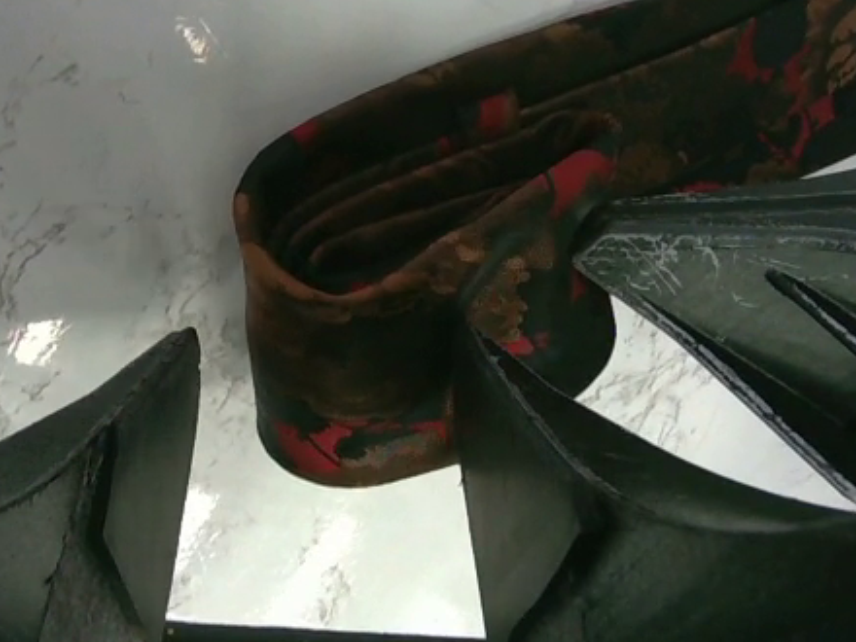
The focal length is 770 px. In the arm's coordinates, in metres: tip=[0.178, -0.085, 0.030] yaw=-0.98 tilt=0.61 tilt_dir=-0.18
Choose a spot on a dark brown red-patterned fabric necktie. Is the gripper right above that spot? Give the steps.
Dark brown red-patterned fabric necktie: at (423, 207)
Going straight down, the gripper lands at: (323, 349)
Error right in the image ≈ 0.027 m
Error up in the image ≈ 0.022 m
Image right, in the arm's axes = (cos(yaw), sin(yaw)) = (cos(-0.98), sin(-0.98)) = (0.557, -0.830)
Image up, in the arm's axes = (-sin(yaw), cos(yaw)) = (0.830, 0.557)
Move = error right × image right + error up × image up = 0.027 × (0.557, -0.830) + 0.022 × (0.830, 0.557) = (0.033, -0.010) m
Target = tip + move = (0.178, -0.085) + (0.033, -0.010) = (0.211, -0.095) m
Length of the move = √(0.033² + (-0.010)²) = 0.034 m
Lined up (within 0.02 m)? 0.034 ≥ 0.02, so no
